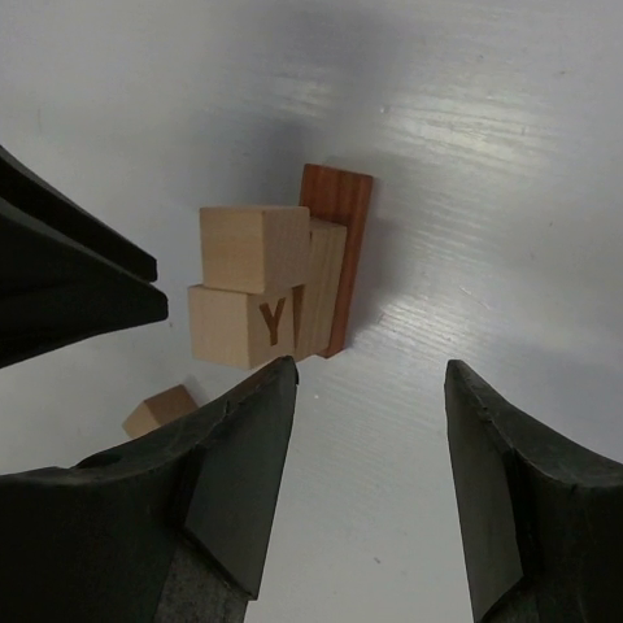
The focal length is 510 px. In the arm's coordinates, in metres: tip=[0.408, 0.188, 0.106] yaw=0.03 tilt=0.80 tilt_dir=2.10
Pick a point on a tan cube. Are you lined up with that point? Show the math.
Tan cube: at (256, 245)
Spot straight below the gripper: (466, 314)
Error right in the picture: about -0.054 m
Error up in the picture: about 0.034 m
Picture right, in the arm's axes = (cos(yaw), sin(yaw)) = (cos(0.03), sin(0.03)) = (1.000, 0.030)
Picture up, in the arm's axes = (-sin(yaw), cos(yaw)) = (-0.030, 1.000)
Move = error right * picture right + error up * picture up = -0.054 * (1.000, 0.030) + 0.034 * (-0.030, 1.000) = (-0.055, 0.032) m
New position = tip + move = (0.408, 0.188) + (-0.055, 0.032) = (0.353, 0.220) m
Distance to move = sqrt((-0.055)^2 + 0.032^2) = 0.064 m
Lined up (within 0.02 m)? 0.064 >= 0.02, so no
